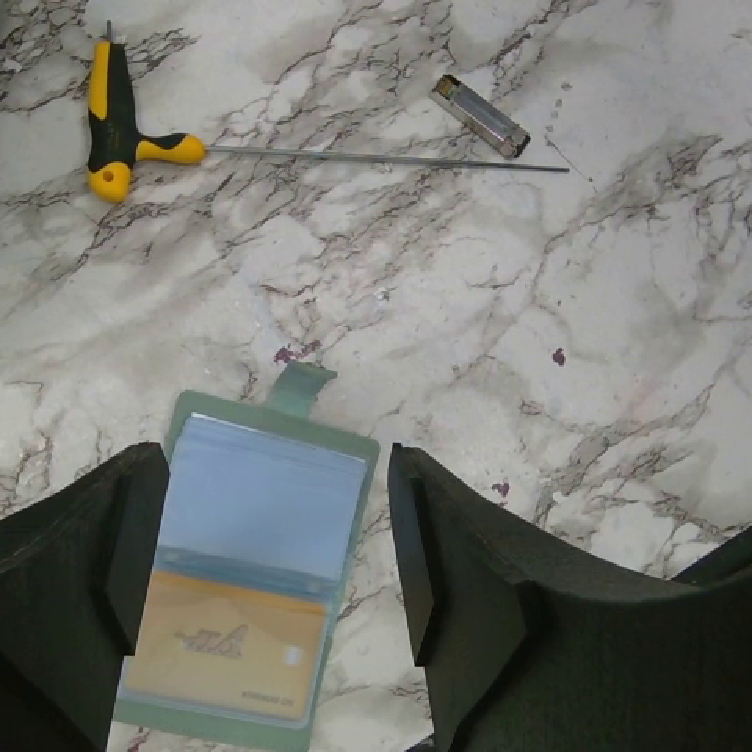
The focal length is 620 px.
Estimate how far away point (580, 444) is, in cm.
33.7
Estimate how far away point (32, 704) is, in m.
0.078
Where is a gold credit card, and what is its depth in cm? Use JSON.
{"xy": [223, 646], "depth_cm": 28.9}
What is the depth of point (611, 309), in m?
0.344
